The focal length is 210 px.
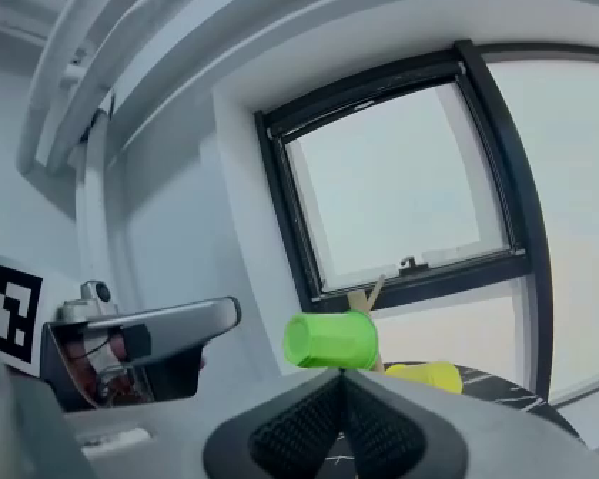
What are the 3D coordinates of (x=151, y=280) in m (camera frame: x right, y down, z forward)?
(-0.681, 0.170, 0.914)

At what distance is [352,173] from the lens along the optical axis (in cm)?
86.1

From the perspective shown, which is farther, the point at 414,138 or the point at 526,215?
the point at 414,138

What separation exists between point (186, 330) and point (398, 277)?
0.786 metres

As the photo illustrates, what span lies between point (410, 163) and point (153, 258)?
3.773ft

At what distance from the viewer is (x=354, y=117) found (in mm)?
835

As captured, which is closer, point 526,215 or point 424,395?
point 424,395

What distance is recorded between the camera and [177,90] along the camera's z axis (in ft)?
2.683

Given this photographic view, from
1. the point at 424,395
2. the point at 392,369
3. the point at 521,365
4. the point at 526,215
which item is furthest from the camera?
the point at 521,365

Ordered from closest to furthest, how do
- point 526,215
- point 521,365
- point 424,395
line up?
point 424,395 → point 526,215 → point 521,365

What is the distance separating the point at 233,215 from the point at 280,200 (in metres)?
0.272

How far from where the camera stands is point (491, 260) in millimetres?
580

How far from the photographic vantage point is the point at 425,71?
2.073ft

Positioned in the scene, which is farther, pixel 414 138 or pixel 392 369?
pixel 414 138

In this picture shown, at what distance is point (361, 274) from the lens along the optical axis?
869 mm

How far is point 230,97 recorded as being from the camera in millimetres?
793

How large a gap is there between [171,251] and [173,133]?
47.3 centimetres

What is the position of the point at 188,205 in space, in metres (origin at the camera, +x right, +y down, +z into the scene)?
(-0.400, -0.123, 0.762)

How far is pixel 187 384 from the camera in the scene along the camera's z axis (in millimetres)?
167

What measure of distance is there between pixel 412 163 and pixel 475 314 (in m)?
0.664

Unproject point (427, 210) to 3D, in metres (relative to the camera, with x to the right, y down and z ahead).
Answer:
(0.491, -0.124, 0.742)

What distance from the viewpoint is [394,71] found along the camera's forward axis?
703 mm

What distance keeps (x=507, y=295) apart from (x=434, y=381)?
2.601 ft
